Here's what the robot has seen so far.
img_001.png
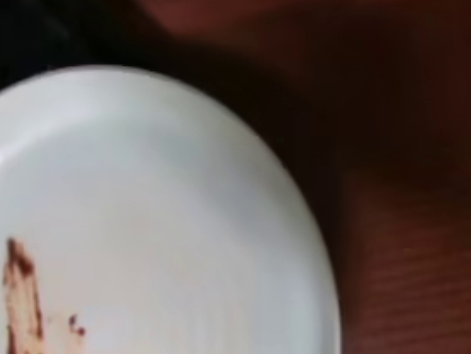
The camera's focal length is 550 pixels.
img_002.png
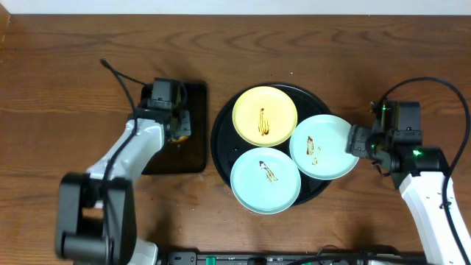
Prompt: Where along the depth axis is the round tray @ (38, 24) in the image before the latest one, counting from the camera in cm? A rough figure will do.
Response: approx. 25 centimetres

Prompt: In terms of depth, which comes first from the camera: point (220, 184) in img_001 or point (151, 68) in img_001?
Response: point (220, 184) in img_001

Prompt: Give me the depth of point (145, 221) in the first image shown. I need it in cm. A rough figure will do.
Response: approx. 22 centimetres

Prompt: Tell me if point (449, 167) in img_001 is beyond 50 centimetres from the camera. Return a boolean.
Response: false

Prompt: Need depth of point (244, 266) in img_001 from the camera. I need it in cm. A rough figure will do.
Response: approx. 21 centimetres

